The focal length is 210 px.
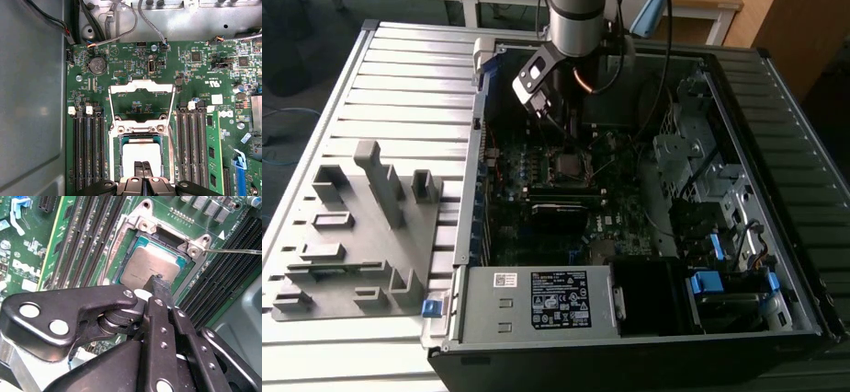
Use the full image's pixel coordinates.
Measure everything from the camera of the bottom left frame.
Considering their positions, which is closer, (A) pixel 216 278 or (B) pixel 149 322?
(B) pixel 149 322

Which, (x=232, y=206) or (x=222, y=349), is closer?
(x=222, y=349)

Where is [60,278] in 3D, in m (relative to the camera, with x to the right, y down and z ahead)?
(-0.064, -0.014, 0.190)

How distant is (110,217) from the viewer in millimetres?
163

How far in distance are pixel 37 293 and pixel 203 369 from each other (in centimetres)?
7.0

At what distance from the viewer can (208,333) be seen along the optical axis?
115mm

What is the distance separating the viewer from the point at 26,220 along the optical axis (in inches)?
6.67

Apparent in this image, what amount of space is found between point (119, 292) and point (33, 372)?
0.057 metres

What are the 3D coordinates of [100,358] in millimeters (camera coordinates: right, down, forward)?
(-10, 22, 69)

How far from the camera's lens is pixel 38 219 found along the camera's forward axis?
0.169 meters

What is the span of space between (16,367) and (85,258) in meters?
0.125

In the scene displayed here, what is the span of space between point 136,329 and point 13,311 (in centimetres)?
6.4

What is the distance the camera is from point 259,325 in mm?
163

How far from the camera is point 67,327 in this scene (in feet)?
0.232

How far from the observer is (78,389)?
0.178 feet

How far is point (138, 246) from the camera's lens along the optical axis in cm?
16.7

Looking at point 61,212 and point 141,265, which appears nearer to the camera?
point 61,212
